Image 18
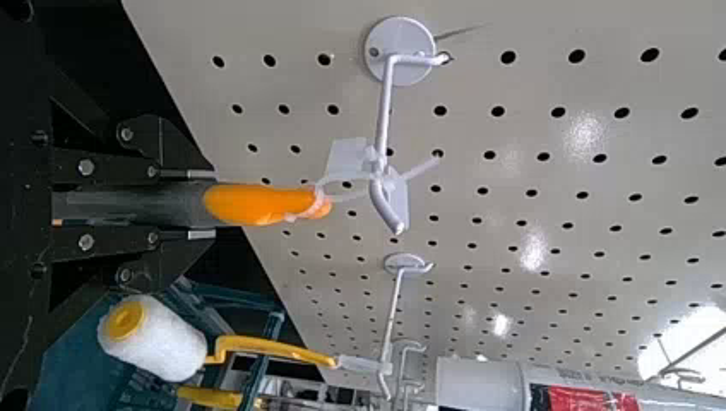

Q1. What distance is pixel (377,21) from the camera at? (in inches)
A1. Around 6.6 in.

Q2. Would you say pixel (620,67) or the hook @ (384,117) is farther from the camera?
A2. Looks like pixel (620,67).

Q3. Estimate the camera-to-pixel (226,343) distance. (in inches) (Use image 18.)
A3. Somewhere near 10.8 in.

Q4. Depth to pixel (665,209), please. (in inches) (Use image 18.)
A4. 8.6 in from the camera.

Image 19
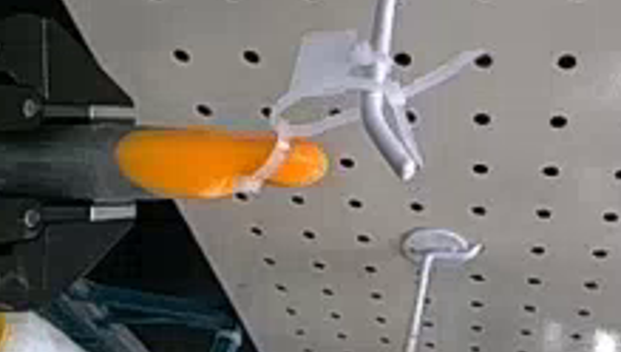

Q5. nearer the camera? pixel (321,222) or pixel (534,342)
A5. Pixel (321,222).

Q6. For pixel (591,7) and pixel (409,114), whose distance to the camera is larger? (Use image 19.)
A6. The more distant is pixel (409,114).

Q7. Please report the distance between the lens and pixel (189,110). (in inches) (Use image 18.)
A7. Around 8.8 in.

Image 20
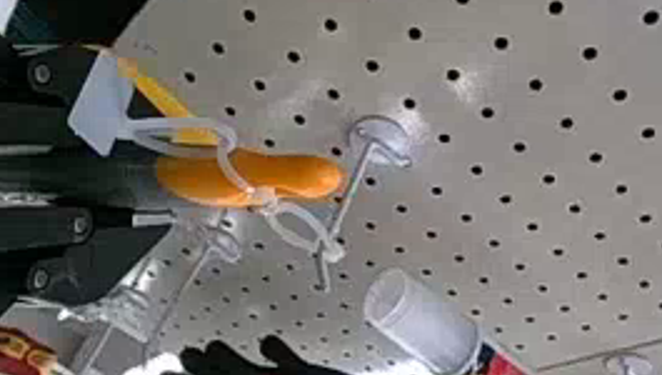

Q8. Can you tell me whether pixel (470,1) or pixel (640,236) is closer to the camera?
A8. Pixel (470,1) is in front.

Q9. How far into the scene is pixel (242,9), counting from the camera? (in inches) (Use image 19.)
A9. 8.7 in, roughly.

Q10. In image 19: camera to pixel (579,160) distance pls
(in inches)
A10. Close to 9.4 in.

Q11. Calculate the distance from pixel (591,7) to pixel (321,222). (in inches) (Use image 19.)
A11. ~6.7 in

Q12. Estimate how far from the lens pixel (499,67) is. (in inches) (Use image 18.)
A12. Approximately 6.8 in.

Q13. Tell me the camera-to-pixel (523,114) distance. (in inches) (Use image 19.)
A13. I'd estimate 9.0 in.

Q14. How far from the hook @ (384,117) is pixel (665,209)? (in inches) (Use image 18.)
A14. 7.6 in

